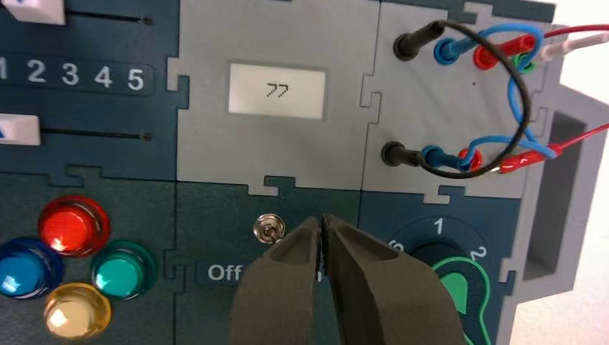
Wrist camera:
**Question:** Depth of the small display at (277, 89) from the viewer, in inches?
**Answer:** about 6.2 in

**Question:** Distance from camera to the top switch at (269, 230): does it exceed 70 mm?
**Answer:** yep

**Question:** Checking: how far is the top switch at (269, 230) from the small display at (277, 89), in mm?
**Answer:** about 75 mm

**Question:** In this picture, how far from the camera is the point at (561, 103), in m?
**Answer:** about 0.174 m

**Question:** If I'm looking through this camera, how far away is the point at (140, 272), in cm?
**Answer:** about 15.6 cm

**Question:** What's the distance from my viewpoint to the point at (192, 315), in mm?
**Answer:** about 170 mm

